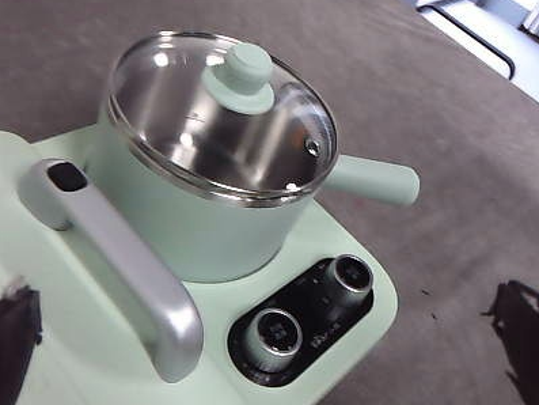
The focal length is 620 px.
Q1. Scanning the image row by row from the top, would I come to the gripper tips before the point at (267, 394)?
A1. yes

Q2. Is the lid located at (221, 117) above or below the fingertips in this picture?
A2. above

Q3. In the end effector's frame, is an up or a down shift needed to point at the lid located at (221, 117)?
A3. down

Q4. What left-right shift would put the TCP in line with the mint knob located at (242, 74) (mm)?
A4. 18 mm left

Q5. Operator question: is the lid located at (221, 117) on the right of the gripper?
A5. no

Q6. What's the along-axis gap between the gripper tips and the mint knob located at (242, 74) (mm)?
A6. 268 mm

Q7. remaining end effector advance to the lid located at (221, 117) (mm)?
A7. 255 mm

